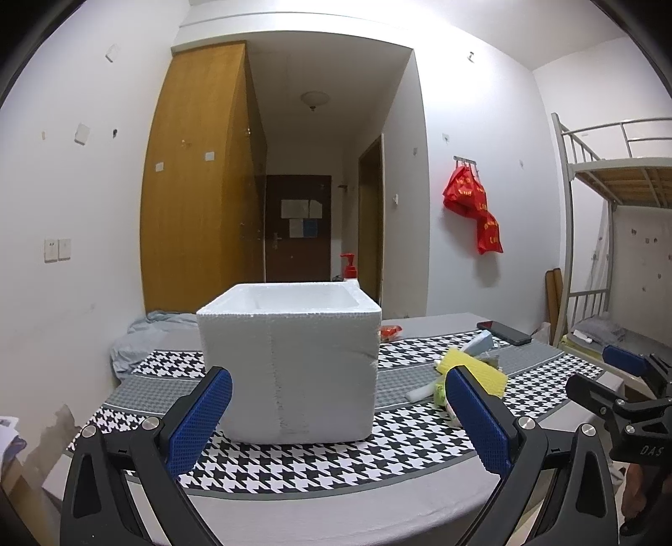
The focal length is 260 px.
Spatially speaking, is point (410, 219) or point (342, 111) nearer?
point (410, 219)

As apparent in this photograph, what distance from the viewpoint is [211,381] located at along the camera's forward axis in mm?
92

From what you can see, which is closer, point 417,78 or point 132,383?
point 132,383

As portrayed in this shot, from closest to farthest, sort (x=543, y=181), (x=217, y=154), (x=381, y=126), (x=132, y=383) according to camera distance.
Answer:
(x=132, y=383)
(x=217, y=154)
(x=543, y=181)
(x=381, y=126)

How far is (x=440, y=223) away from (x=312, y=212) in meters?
2.761

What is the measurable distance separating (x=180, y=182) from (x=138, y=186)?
311 mm

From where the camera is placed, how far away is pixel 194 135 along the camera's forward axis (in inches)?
48.63

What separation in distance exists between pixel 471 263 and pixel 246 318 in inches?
68.09

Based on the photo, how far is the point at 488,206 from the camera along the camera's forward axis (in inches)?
61.77

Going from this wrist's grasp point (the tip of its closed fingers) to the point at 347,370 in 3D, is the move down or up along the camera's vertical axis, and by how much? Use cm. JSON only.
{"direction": "down", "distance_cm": 4.2}

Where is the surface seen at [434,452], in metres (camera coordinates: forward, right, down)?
(0.238, 0.110, 0.182)

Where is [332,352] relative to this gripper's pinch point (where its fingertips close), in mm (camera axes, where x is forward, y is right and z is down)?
(111, -5, 22)

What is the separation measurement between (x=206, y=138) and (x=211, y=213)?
0.510m

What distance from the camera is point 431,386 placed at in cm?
36.5

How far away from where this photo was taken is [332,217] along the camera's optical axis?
4.007 meters

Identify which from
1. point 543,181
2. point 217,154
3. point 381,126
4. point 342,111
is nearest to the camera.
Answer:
point 217,154

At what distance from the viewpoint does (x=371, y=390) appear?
25.8cm

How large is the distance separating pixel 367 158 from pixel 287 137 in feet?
4.993

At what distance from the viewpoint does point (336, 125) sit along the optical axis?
2.978m

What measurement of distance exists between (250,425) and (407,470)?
0.176 metres

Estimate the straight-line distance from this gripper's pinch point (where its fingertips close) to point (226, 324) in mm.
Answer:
136

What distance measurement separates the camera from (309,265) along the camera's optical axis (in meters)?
4.075

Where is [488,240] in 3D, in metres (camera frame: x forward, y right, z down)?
(1.516, 1.020, -0.349)

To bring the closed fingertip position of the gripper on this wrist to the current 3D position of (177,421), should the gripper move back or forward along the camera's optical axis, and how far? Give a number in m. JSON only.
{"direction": "back", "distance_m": 0.064}

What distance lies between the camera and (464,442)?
247mm

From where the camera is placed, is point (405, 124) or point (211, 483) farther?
point (405, 124)

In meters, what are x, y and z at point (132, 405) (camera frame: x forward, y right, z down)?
(0.277, -0.319, 0.174)
